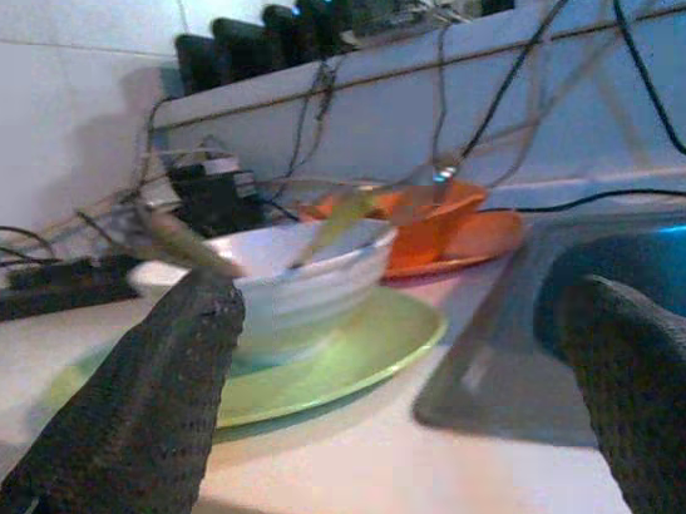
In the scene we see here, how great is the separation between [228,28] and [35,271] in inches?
18.71

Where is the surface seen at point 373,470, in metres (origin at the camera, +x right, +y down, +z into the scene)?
(0.012, 0.085, 0.198)

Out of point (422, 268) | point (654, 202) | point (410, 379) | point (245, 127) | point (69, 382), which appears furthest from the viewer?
point (245, 127)

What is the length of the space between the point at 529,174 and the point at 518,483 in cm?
50.6

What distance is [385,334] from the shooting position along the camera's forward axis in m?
0.309

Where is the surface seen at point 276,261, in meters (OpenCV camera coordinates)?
(-0.050, 0.004, 0.388)

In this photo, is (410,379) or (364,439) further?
(410,379)

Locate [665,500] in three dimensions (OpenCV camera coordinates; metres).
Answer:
(0.045, 0.034, 0.067)

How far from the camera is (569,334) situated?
3.75 inches

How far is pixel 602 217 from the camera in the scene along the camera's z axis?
0.523m

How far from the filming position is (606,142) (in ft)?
1.860

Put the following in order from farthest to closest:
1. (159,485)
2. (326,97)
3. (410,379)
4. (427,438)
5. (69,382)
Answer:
(326,97), (69,382), (410,379), (427,438), (159,485)

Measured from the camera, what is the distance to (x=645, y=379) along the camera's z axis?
0.237ft

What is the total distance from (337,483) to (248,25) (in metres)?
0.807

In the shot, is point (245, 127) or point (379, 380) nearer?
point (379, 380)

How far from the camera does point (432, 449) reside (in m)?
0.203

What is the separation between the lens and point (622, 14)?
453 millimetres

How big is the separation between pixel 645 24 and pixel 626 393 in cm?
56.1

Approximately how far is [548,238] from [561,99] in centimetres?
18.0

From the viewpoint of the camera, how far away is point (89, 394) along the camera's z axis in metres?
0.066

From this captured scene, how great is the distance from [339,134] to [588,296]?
650mm

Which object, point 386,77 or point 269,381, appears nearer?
point 269,381

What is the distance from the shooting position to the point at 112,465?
0.191ft
